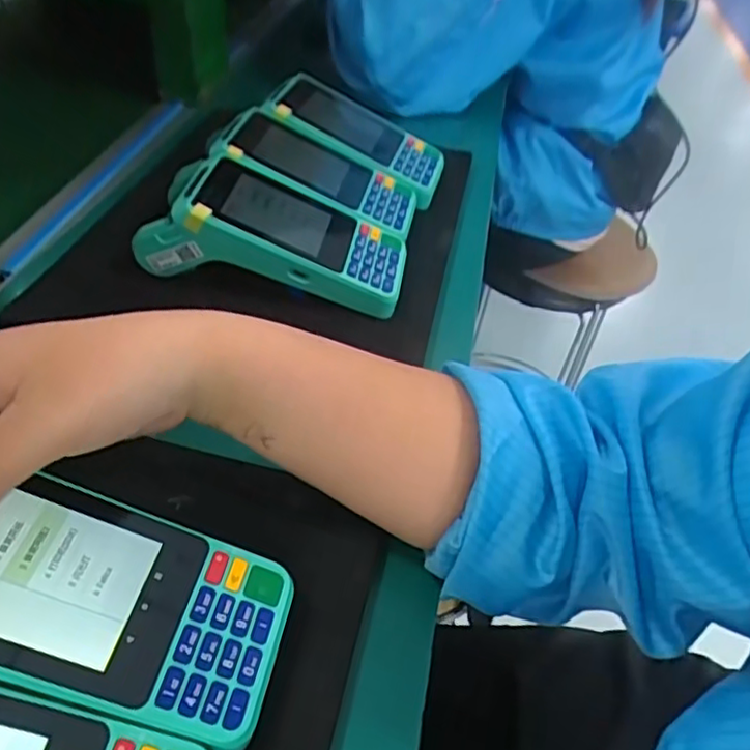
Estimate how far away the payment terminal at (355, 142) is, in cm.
56.7
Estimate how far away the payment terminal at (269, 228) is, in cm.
44.3
